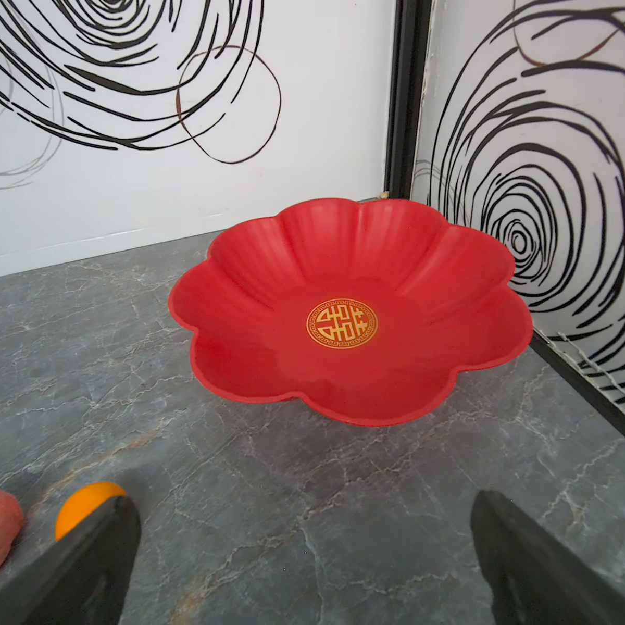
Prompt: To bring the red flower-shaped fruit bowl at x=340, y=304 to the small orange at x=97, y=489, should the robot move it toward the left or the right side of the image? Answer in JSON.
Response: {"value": "left"}

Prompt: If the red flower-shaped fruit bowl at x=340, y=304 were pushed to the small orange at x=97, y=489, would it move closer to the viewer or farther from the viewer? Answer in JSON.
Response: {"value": "closer"}

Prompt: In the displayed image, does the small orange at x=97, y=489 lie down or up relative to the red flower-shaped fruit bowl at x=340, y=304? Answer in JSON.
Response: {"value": "down"}

